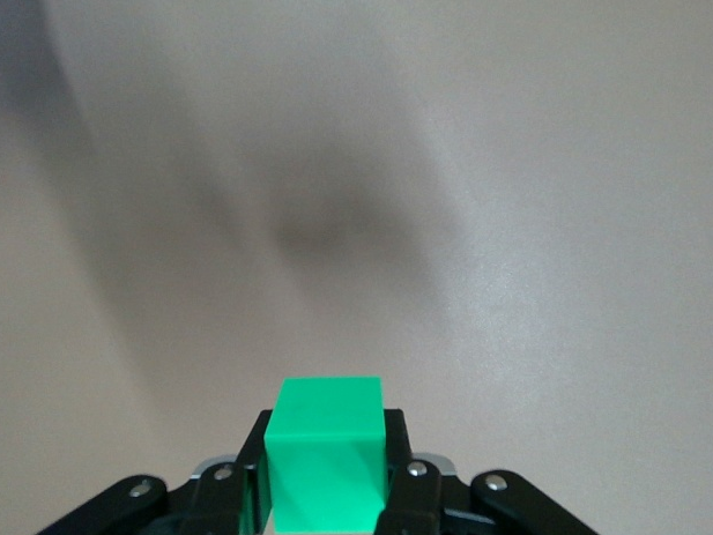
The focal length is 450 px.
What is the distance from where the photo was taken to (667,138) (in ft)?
0.915

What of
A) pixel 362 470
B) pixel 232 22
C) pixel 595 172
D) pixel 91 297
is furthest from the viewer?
pixel 91 297

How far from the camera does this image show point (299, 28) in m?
0.310

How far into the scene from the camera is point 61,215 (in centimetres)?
35.6

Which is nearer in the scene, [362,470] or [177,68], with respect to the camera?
[362,470]

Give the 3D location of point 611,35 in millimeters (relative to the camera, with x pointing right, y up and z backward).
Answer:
(161, 147, -279)

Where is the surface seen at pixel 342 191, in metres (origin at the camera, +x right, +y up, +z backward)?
(-0.010, 0.054, -0.317)

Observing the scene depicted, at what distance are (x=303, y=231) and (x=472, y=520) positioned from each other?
0.808 ft

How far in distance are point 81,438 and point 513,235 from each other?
0.383m

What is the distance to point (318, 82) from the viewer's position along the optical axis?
31.2 cm

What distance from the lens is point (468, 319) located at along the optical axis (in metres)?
0.312

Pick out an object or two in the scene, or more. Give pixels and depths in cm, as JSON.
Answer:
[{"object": "green cube", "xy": [327, 468], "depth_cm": 12.4}]

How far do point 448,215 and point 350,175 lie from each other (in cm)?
7.4

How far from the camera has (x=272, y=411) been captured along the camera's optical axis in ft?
0.500

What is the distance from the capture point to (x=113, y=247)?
0.351m

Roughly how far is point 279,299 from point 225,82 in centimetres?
16.2

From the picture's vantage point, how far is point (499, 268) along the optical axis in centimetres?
30.5

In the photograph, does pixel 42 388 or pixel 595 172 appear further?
pixel 42 388
